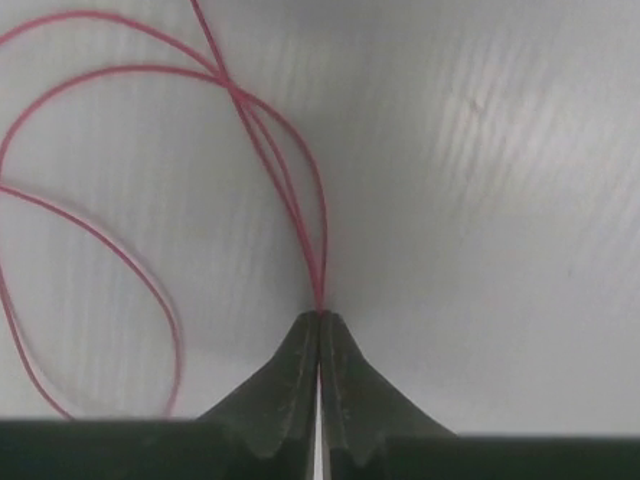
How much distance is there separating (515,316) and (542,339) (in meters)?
0.011

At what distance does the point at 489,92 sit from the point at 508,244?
0.127 feet

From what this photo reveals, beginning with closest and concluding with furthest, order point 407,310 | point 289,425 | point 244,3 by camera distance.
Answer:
point 289,425
point 244,3
point 407,310

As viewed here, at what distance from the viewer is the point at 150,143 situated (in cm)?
14.2

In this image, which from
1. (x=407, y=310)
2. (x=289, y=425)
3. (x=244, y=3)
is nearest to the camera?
(x=289, y=425)

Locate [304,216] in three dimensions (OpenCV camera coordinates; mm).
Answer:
(-4, -6, 146)

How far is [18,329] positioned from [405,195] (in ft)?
0.384

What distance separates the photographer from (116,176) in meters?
0.145

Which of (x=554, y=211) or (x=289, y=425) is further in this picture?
(x=554, y=211)

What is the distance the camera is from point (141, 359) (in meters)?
0.162

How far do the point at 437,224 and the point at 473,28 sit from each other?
0.154 ft

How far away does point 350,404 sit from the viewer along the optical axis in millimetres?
85

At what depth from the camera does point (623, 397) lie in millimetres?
158

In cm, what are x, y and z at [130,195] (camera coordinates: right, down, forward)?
(-5.0, -1.2, 14.7)

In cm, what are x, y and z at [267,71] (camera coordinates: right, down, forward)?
(-1.3, -4.0, 13.5)

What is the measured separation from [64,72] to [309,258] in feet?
0.249

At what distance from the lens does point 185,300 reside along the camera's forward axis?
15.6 cm

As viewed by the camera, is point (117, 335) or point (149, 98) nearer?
point (149, 98)

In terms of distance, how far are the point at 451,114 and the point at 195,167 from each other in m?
0.065

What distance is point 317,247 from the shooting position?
149 millimetres

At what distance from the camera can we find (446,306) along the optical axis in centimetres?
15.2

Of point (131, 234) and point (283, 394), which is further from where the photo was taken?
point (131, 234)

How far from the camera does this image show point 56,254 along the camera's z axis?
0.153 meters
